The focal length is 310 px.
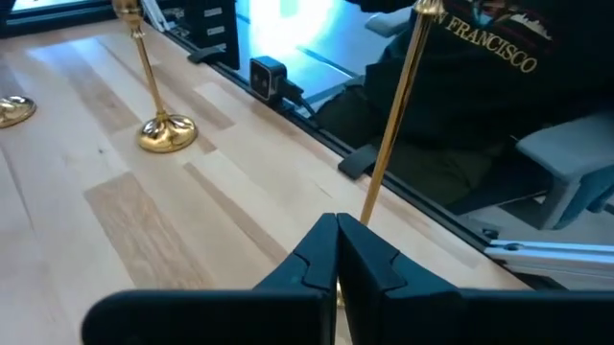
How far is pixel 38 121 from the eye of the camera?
1.228ft

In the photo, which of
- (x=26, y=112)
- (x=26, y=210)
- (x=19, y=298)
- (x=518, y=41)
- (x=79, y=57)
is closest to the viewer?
(x=19, y=298)

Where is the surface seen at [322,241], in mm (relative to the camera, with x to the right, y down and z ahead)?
(4, 17, 81)

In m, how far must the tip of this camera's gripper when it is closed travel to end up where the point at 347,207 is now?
0.205

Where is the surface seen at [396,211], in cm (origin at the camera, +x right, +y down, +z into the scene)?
(8.8, 3.6, 31.4)

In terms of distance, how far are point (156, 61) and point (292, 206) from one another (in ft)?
1.233

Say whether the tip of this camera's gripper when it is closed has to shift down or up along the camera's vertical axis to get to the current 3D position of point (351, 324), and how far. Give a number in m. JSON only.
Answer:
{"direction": "down", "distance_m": 0.021}

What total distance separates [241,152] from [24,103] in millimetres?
284

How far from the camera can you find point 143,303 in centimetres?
3.5

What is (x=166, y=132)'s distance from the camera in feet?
1.162

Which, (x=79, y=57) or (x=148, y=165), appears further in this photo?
(x=79, y=57)

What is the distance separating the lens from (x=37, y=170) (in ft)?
1.044

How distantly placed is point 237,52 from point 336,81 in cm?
137.4

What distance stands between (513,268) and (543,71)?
1.131 ft

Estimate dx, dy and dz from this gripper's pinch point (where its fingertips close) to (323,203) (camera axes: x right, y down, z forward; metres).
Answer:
(0.005, 0.009, 0.205)

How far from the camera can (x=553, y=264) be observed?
241 millimetres

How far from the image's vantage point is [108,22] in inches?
24.08

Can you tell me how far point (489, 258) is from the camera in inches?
11.08

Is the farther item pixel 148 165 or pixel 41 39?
pixel 41 39

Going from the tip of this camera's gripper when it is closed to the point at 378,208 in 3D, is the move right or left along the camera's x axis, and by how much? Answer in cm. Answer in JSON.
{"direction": "right", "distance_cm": 6.0}

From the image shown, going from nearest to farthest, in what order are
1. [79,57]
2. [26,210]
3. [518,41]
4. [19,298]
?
1. [19,298]
2. [26,210]
3. [518,41]
4. [79,57]

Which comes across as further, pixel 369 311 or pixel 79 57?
pixel 79 57

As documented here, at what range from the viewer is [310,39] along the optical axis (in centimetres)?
258.9

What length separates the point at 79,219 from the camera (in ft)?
0.916

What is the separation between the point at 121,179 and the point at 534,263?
39.0 cm

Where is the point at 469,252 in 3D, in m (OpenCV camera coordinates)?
(0.147, 0.070, 0.284)

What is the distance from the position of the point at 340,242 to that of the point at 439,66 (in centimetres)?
53.1
